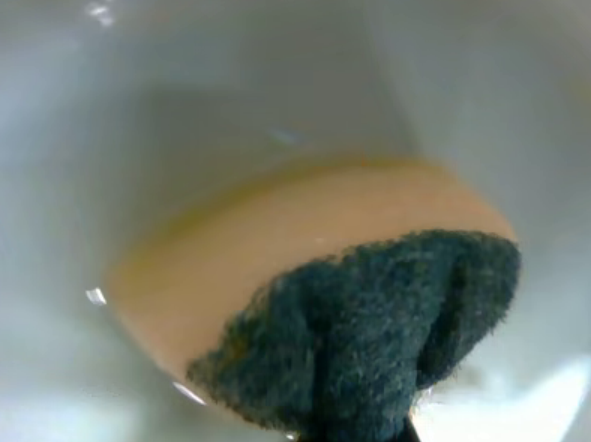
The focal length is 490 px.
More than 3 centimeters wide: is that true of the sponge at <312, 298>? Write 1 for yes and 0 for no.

1

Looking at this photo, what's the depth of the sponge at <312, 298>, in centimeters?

About 7.7 centimeters.

